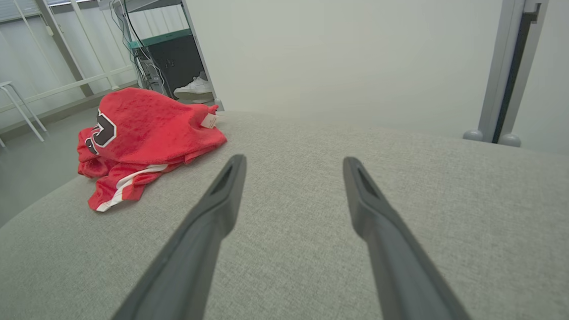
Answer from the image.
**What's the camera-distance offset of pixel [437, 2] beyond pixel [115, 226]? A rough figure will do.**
15 cm

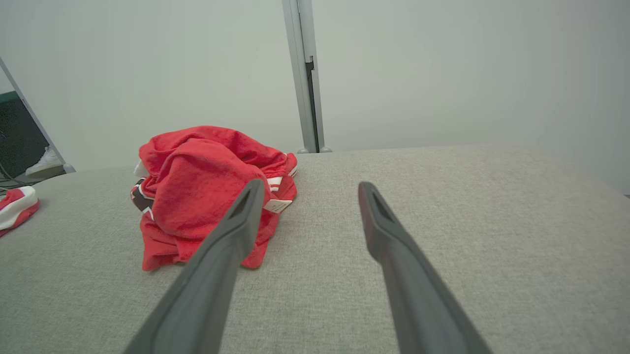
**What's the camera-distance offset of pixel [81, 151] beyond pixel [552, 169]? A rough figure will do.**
55 cm

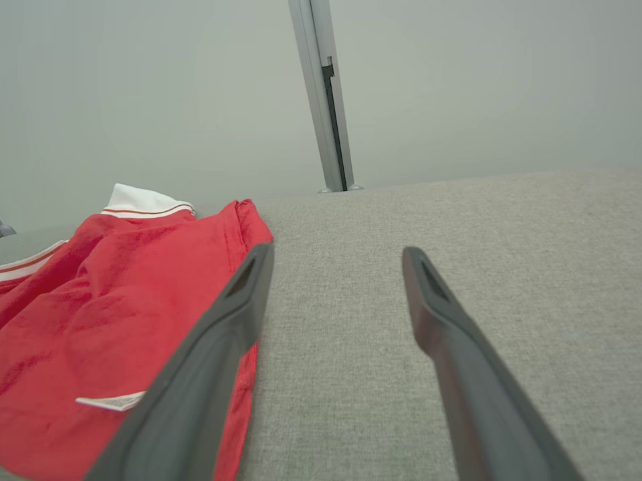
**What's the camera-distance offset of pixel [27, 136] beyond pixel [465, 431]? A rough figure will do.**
71 cm

